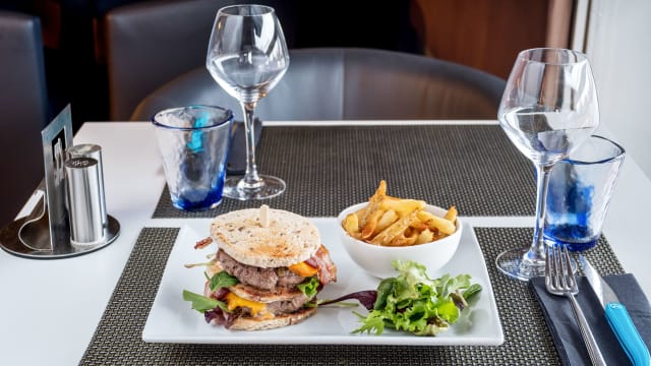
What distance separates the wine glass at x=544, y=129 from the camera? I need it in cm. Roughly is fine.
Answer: 120 centimeters
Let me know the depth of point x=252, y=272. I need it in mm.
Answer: 1143 millimeters
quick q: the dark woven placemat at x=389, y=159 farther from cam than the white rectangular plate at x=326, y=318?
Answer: yes
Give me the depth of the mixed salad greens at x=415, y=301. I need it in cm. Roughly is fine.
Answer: 112 centimeters
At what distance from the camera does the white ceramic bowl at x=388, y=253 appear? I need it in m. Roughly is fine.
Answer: 1.19 meters
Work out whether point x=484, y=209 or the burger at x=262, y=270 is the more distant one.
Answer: point x=484, y=209
